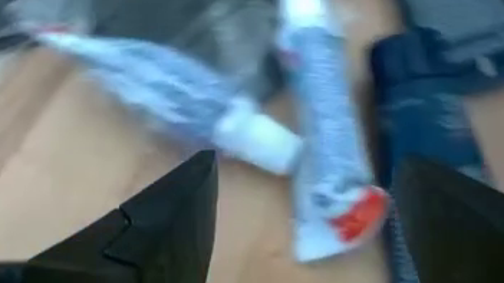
Does the direction the gripper faces take it within 4 cm of the white cap at [252, 137]? (yes/no)
Yes.
Along the gripper's pointing direction, how far is the fingertip plane from the white cap at [252, 137]?
About 4.7 cm.
